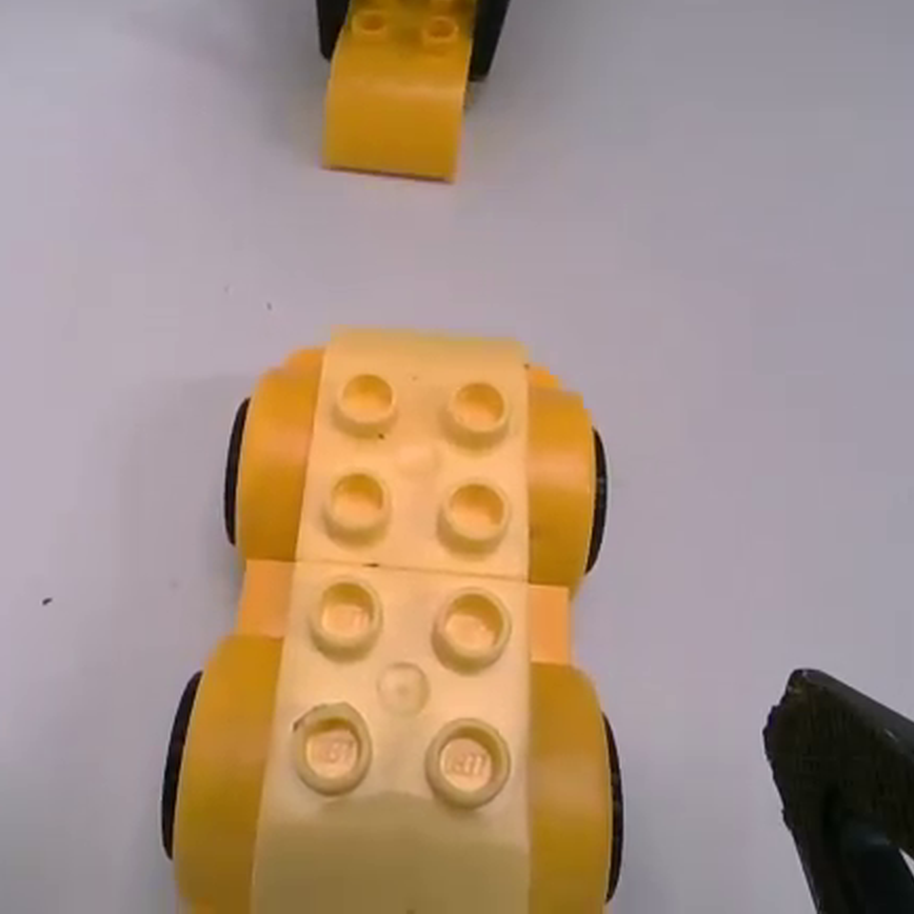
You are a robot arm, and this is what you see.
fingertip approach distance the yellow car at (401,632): 0.013 m
